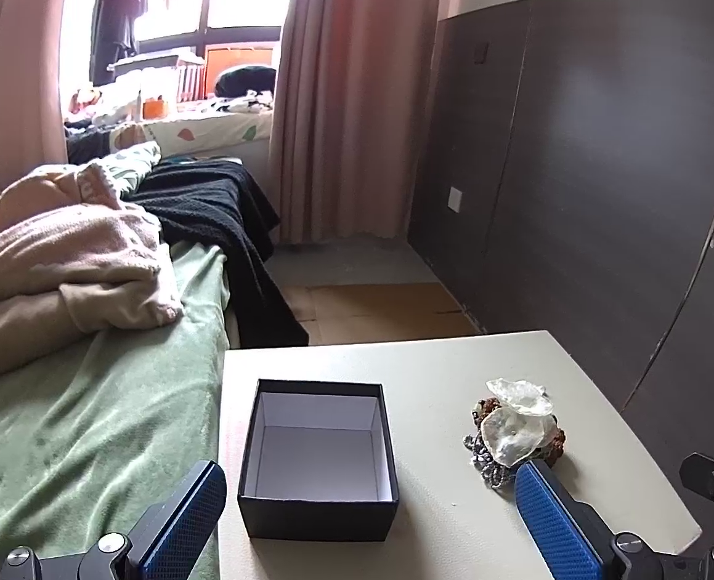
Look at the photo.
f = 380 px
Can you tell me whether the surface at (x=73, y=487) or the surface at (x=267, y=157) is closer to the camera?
The surface at (x=73, y=487) is closest.
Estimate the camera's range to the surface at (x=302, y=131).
That's 146.5cm.
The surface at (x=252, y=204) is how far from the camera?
It's about 117.6cm away.
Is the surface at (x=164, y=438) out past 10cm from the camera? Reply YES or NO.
YES
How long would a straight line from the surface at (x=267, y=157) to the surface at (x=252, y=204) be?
roughly 49.3cm
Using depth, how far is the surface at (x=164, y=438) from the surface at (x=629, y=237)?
They're about 89.1cm apart.
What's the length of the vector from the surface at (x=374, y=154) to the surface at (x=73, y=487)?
~161.8cm
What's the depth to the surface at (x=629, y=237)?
It's 66.8cm away.
